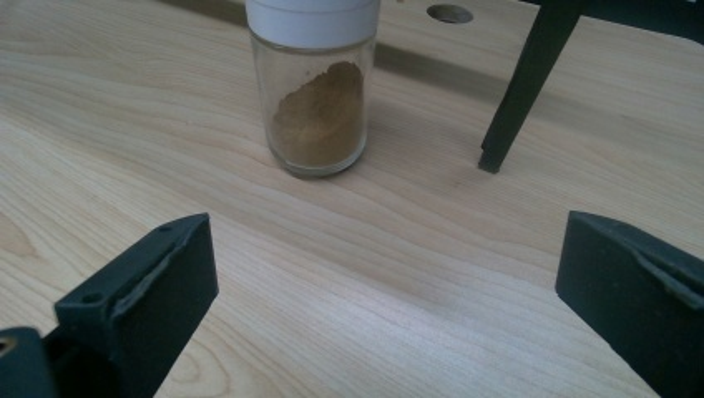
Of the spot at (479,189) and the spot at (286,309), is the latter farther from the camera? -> no
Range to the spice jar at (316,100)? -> 17.0 centimeters
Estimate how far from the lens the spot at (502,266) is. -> 18.3 centimeters
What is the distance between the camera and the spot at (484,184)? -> 22.0 centimeters
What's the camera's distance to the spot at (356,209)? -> 20.0 centimeters
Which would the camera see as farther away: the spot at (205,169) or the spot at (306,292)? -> the spot at (205,169)
